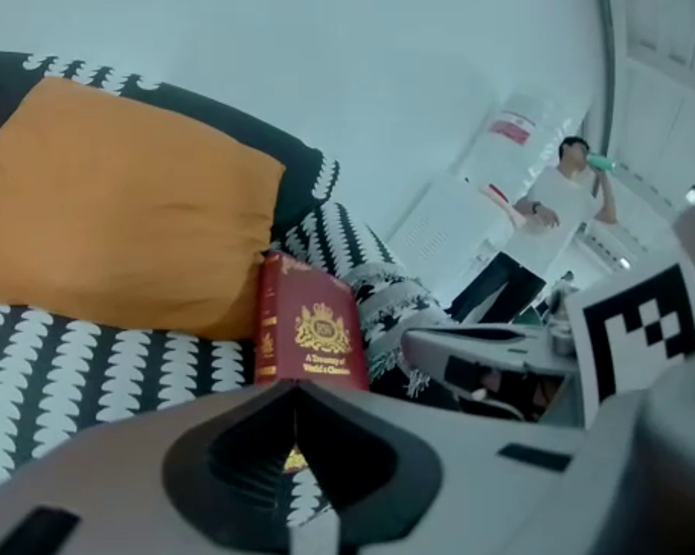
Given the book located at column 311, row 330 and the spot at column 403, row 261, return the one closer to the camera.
That's the book located at column 311, row 330.
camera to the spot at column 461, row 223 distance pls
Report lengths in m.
The camera is 0.749 metres from the spot at column 461, row 223.
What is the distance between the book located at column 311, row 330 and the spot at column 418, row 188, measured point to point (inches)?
Somewhere around 29.6 inches.
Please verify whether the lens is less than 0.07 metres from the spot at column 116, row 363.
No.
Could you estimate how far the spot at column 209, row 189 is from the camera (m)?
Close to 0.274 metres.
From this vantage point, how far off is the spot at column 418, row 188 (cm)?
Somewhere near 84.2 centimetres.
